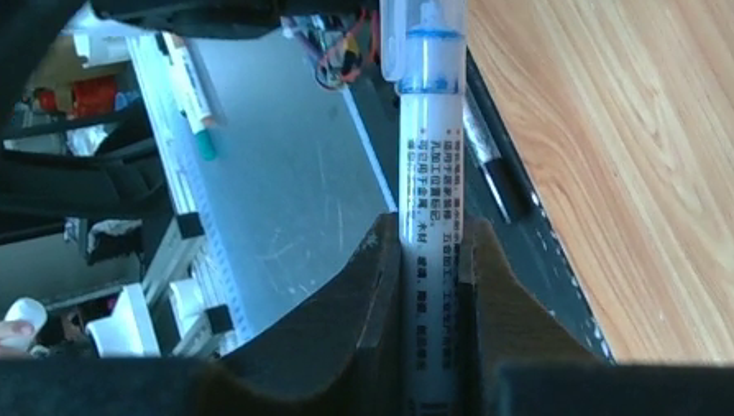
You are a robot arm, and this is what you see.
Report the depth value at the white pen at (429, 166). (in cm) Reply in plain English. The white pen at (429, 166) appears at a camera distance of 12.0cm.
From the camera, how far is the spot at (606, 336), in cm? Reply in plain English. The depth of the spot at (606, 336) is 32.5cm.
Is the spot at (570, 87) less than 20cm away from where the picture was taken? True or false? false
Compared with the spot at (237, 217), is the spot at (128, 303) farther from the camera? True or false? true
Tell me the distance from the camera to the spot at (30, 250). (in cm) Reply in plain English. The range from the camera to the spot at (30, 250) is 399.3cm.
